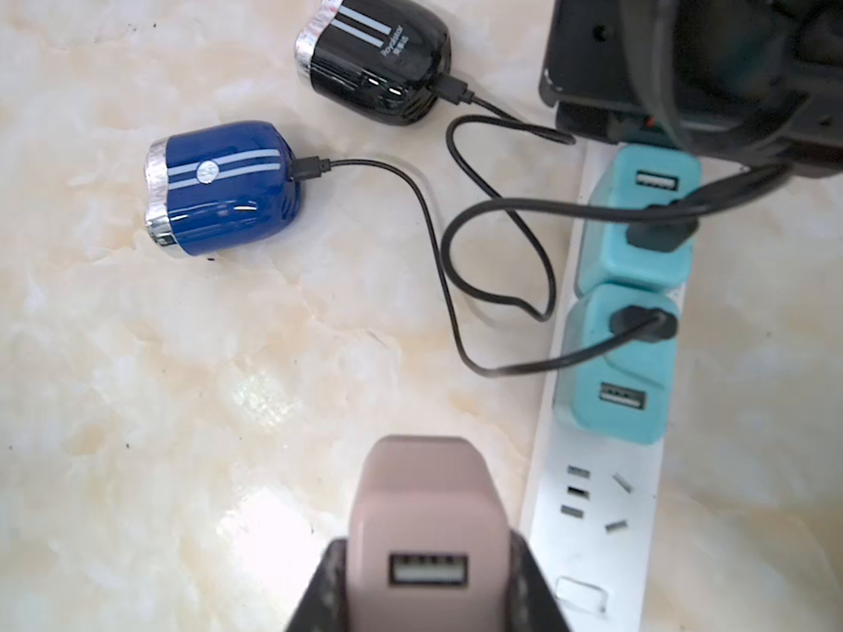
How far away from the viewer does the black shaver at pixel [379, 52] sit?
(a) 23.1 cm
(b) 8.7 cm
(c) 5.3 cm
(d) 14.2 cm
a
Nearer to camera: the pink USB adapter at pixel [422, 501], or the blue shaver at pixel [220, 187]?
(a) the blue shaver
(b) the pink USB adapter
b
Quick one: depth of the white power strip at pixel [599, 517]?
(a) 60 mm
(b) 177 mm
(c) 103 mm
b
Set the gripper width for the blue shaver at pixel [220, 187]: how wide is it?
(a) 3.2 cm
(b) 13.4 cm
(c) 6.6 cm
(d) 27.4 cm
c
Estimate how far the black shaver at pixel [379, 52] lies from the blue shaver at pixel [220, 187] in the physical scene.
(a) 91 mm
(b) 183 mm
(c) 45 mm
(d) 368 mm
a
